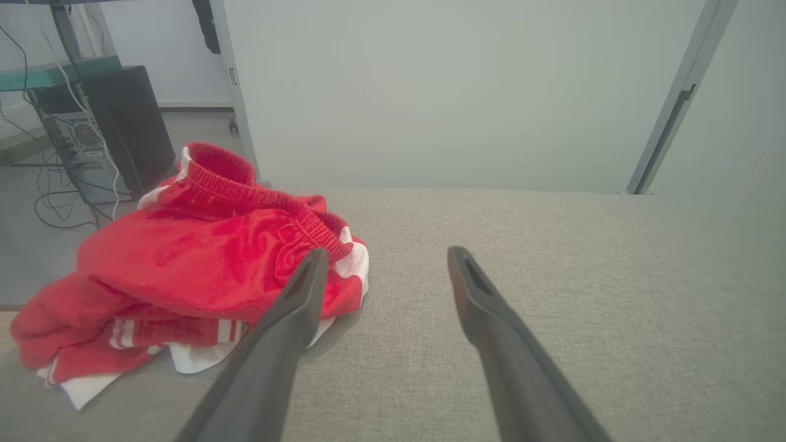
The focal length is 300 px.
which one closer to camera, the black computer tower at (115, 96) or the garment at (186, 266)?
the garment
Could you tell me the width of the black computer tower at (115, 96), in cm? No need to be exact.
42 centimetres
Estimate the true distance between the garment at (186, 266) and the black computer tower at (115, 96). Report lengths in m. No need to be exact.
1.31 metres
